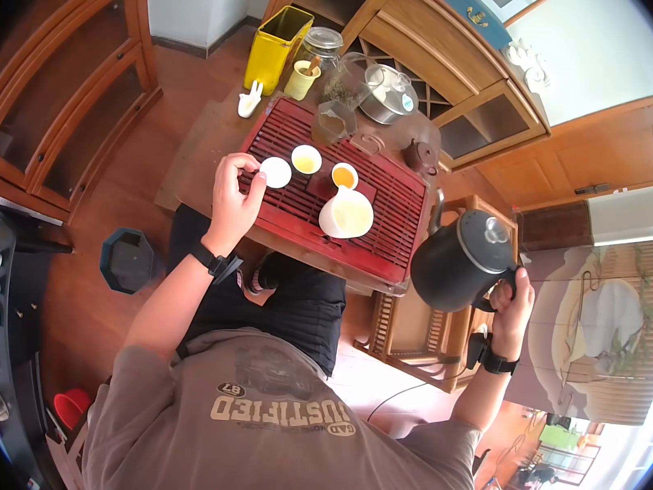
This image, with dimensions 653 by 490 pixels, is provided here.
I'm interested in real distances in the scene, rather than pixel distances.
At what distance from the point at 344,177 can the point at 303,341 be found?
0.366 metres

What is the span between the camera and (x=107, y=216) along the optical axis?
2.903 feet

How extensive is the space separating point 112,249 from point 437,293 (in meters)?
0.997

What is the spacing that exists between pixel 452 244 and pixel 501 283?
0.110m

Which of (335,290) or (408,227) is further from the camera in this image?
(335,290)

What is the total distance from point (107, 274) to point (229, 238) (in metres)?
0.774

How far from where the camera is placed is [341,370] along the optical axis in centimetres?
122.0

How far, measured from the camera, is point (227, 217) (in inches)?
13.35

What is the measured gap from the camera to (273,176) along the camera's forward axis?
1.291 feet

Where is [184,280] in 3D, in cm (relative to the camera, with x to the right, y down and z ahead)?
(-21.2, 5.3, 33.1)

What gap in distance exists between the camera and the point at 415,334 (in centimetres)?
123.3

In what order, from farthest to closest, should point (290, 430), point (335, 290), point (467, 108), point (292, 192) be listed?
point (467, 108) > point (335, 290) > point (292, 192) > point (290, 430)

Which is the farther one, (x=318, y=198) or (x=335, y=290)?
(x=335, y=290)

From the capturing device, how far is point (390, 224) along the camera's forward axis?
1.760 feet

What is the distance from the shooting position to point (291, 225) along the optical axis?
44.6 cm

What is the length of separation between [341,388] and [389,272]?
95.5 cm

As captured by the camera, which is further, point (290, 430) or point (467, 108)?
point (467, 108)

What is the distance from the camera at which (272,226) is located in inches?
17.19

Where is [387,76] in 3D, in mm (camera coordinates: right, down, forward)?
(158, -442, 540)

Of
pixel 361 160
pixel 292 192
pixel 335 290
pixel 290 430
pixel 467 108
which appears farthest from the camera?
pixel 467 108

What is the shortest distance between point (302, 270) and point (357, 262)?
167 millimetres

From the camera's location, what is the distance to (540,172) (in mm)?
1444

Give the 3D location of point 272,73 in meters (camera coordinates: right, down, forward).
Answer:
(-0.115, -0.361, 0.431)
